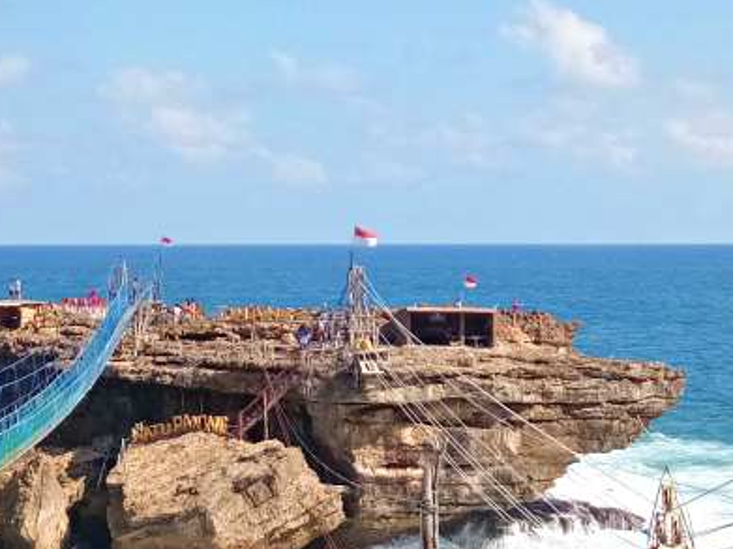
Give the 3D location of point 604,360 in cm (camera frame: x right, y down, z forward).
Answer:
(486, 175, 2993)

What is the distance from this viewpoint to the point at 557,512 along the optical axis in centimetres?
3156

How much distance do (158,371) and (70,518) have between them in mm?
3417

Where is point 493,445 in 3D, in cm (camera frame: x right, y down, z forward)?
(251, 333, 2890)

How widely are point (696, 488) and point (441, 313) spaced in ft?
35.2

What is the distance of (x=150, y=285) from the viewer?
110 feet

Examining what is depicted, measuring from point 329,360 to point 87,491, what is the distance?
5951mm

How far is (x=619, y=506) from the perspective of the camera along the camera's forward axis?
111ft

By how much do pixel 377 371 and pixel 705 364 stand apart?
5356 centimetres

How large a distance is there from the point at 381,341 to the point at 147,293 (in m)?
6.29

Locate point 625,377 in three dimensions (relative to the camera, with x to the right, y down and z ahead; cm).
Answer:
(524, 208, 2971)

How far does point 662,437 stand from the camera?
50.6 meters

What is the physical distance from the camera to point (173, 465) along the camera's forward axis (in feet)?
92.0

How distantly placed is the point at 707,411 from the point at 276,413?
33005 mm

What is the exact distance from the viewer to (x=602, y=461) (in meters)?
43.1

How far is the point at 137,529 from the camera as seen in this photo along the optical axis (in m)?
27.1

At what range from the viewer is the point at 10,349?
3309 cm

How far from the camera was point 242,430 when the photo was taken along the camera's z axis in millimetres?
28954
